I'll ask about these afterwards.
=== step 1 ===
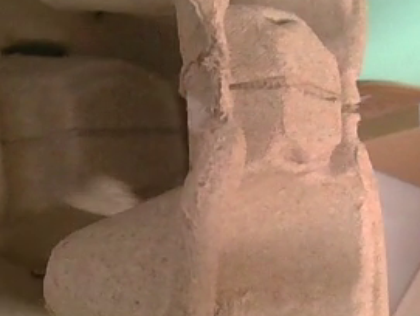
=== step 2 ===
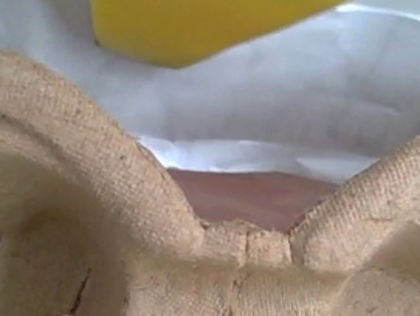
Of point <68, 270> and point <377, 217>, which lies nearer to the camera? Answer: Point <377, 217>
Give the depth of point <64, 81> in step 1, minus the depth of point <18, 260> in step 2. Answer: 33 millimetres
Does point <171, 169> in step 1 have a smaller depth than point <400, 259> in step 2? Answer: No
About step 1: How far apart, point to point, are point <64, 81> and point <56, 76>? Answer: 2 millimetres
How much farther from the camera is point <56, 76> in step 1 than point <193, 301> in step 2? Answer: 61 millimetres
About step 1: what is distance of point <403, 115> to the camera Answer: 295 millimetres
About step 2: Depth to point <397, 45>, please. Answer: 105 millimetres
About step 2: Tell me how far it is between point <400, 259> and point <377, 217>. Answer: 27 millimetres
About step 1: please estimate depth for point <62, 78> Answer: 136 millimetres
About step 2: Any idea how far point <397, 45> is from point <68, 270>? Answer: 67 millimetres
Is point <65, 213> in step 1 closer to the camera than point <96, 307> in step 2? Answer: No
